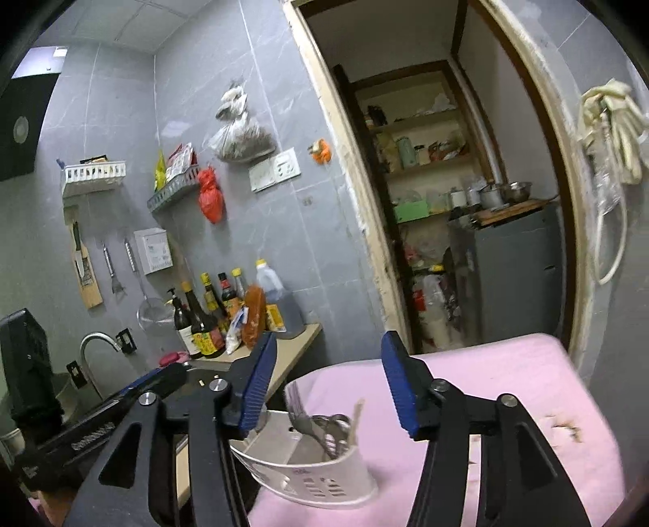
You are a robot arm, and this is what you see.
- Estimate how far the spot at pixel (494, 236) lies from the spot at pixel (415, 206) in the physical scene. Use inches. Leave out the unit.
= 34.0
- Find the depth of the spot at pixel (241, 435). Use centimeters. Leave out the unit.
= 6.4
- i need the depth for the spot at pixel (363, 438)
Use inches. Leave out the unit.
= 12.3
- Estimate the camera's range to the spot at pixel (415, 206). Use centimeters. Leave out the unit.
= 165.0
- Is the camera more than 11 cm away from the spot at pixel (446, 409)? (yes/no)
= no
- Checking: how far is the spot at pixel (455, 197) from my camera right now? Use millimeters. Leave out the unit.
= 1592
